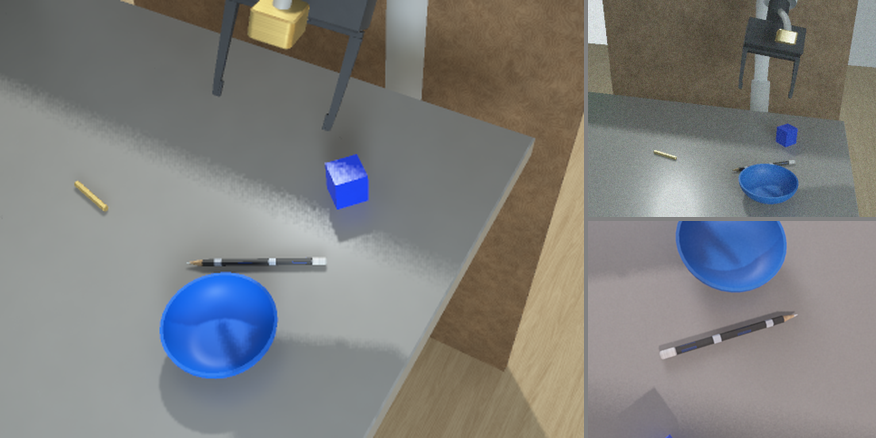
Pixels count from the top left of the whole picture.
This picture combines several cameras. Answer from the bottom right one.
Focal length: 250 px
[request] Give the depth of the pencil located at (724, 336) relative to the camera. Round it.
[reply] Approximately 24cm.
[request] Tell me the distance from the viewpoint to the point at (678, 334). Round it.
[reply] 25cm or so.
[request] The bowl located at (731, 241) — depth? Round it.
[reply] Somewhere near 27cm.
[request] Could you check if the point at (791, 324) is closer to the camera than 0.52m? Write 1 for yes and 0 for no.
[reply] 1
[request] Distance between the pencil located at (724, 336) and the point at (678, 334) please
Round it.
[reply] About 4cm apart.
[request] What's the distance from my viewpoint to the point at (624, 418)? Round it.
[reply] It's about 23cm away.
